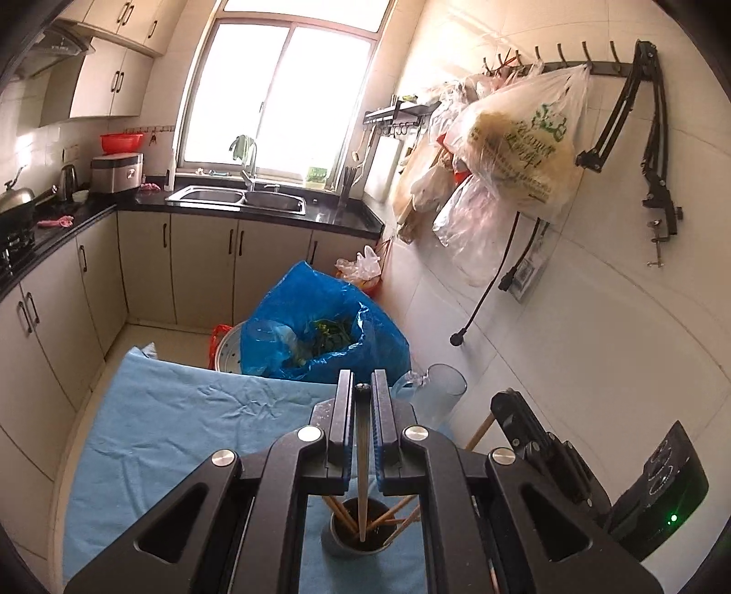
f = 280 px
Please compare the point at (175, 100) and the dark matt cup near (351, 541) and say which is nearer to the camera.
The dark matt cup near (351, 541)
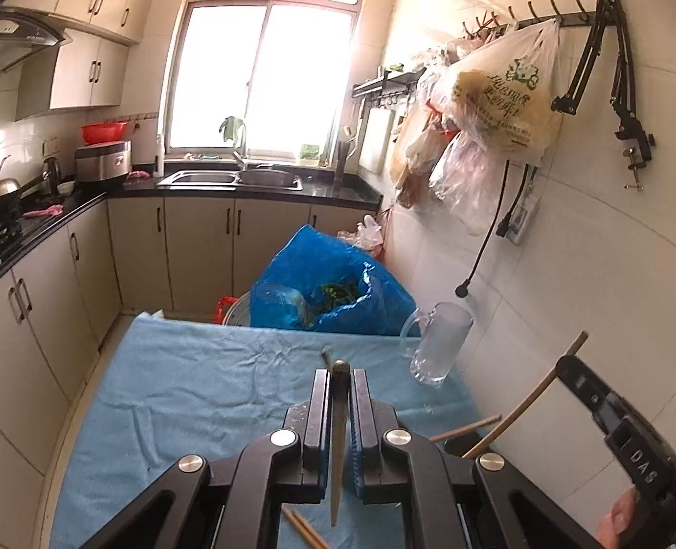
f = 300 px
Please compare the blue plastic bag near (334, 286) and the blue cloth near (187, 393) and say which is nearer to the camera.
The blue cloth
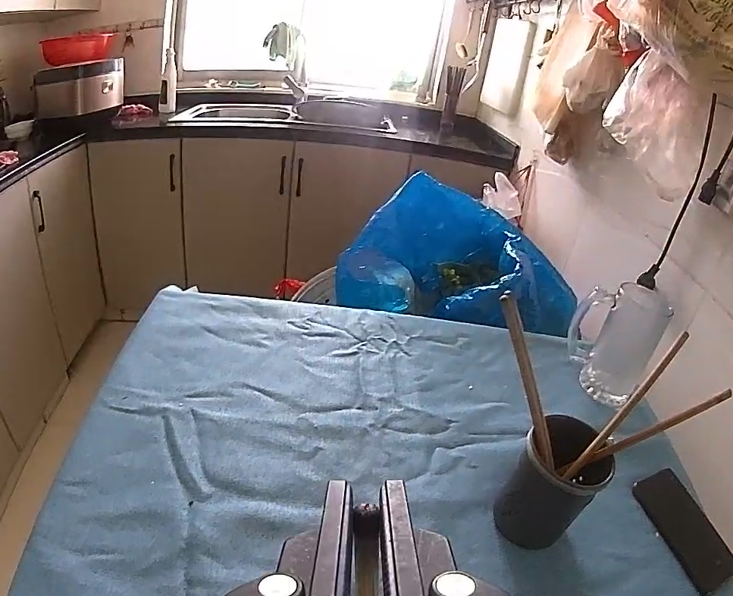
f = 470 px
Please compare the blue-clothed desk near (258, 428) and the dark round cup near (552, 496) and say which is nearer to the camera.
The dark round cup
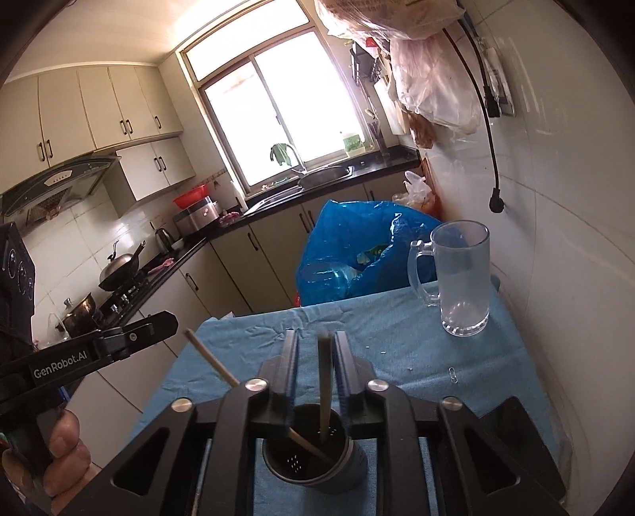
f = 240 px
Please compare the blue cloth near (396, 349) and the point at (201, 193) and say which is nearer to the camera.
The blue cloth near (396, 349)
